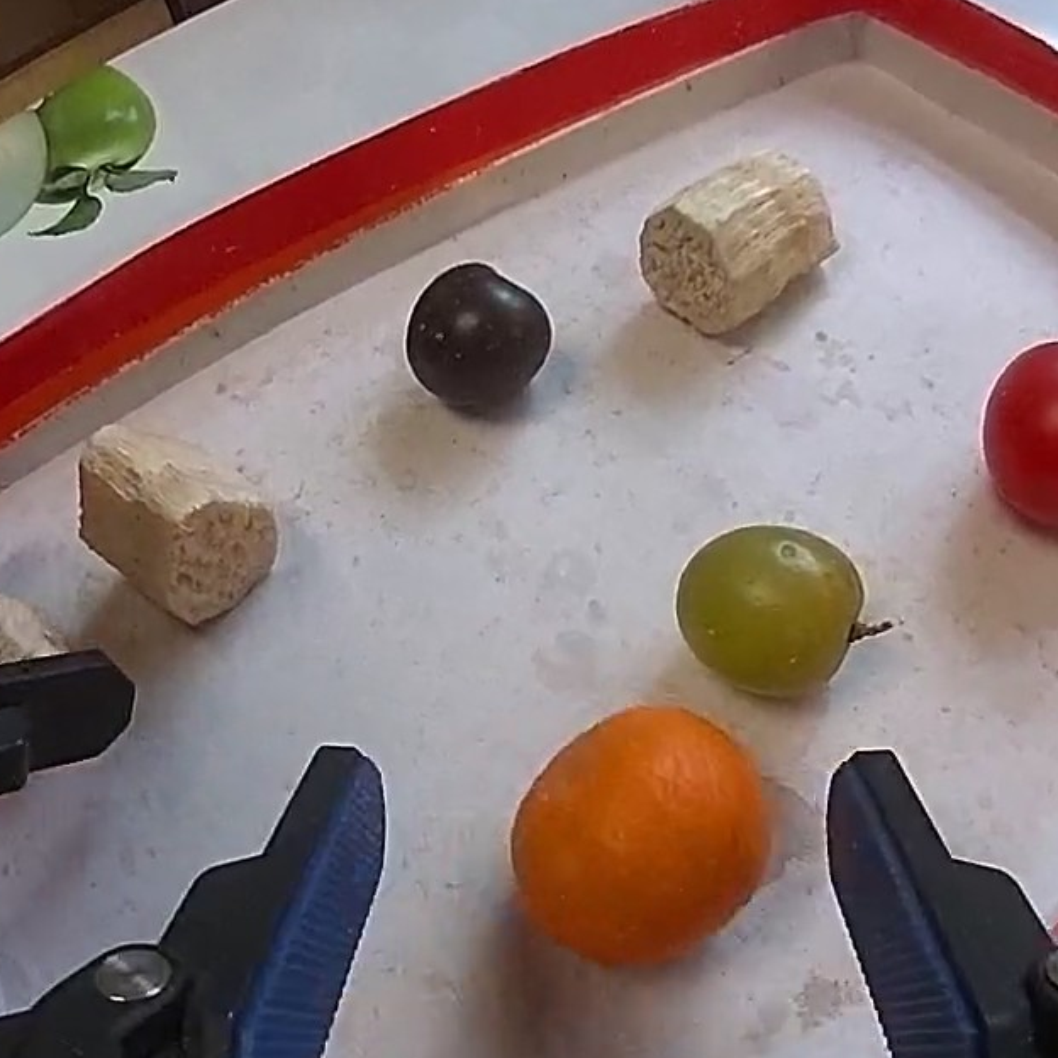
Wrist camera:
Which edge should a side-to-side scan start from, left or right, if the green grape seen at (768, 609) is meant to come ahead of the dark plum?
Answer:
right
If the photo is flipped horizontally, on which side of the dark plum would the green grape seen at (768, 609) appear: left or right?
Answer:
left
